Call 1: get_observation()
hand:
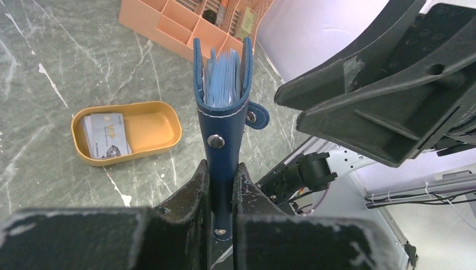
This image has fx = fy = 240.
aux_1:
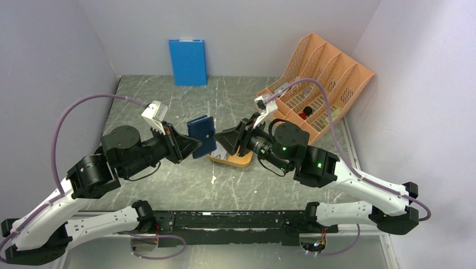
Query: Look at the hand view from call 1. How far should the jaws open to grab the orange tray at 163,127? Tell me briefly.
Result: Around 10.8 cm, I'd say.
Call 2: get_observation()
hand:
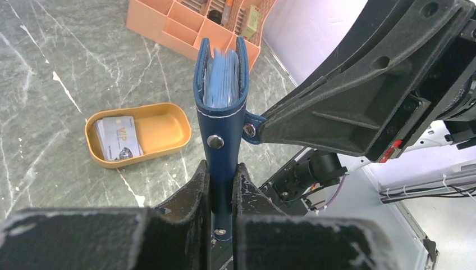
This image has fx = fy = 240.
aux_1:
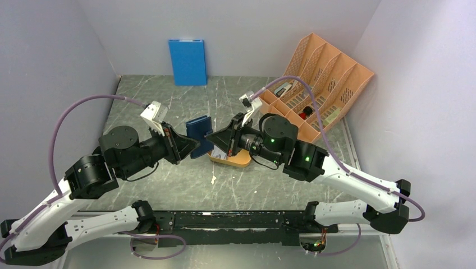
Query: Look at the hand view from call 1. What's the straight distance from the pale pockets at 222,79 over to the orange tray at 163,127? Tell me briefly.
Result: 45.2 cm
